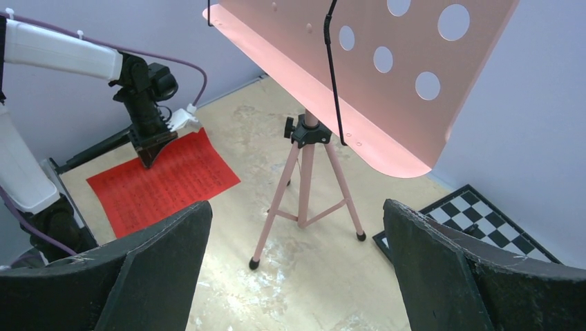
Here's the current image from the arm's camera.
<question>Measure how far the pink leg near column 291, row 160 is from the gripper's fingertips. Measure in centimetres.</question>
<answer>approx. 31.8cm</answer>
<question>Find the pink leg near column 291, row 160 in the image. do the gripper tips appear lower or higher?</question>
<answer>lower</answer>
